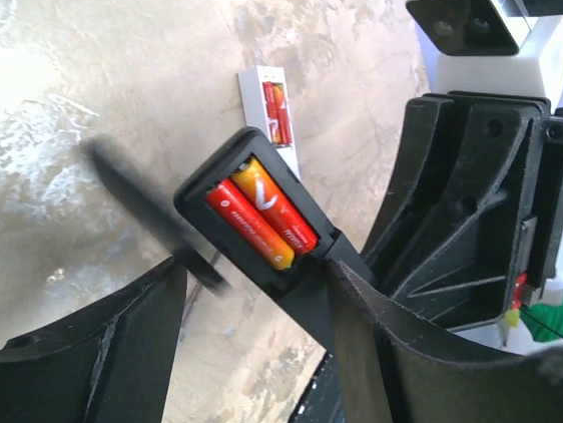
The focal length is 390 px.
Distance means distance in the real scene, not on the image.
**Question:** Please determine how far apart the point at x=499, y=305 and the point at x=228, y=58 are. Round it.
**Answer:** ~23 cm

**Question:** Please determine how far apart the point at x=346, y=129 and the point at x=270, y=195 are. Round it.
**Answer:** ~30 cm

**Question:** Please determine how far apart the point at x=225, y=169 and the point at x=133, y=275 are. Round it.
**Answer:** ~13 cm

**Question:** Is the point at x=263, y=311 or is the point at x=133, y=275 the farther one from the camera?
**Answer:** the point at x=263, y=311

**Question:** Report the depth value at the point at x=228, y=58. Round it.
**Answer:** ~28 cm

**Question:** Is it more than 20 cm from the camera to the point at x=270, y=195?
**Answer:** no

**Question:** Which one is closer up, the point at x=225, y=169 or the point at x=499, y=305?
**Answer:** the point at x=225, y=169

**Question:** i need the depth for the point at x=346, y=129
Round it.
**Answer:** ~41 cm

